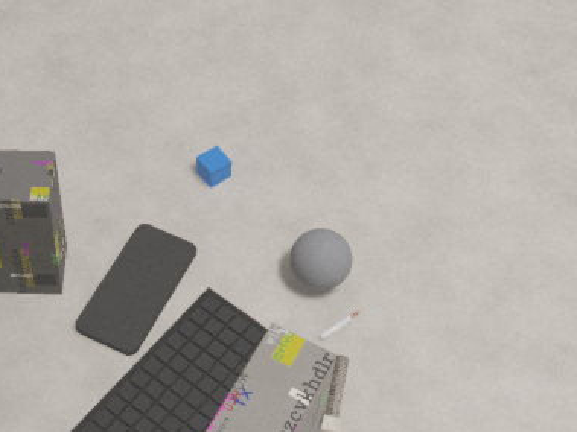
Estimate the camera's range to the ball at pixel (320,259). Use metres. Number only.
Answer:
1.3
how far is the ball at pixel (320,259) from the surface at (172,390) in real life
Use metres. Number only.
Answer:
0.2
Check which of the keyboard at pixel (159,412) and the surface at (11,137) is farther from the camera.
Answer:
surface at (11,137)
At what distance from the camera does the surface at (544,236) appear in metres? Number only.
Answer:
1.4
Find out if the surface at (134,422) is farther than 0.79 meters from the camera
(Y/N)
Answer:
Y
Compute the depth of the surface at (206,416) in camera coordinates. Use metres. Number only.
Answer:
1.3
